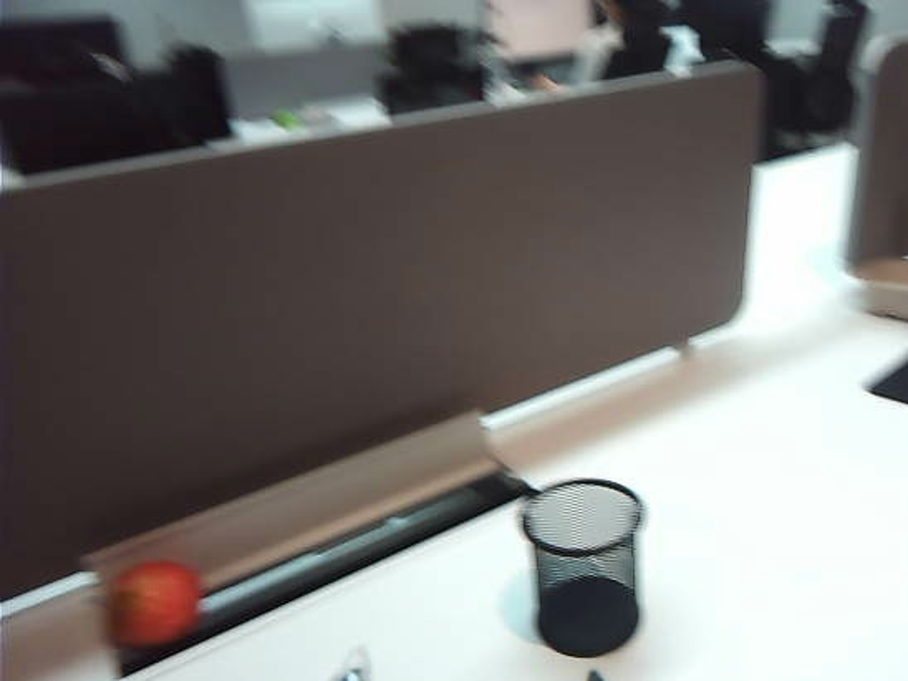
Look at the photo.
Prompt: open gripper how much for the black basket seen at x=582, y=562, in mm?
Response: About 73 mm

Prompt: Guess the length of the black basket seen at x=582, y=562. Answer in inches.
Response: About 5.0 in

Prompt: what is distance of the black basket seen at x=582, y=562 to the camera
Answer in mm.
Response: About 505 mm

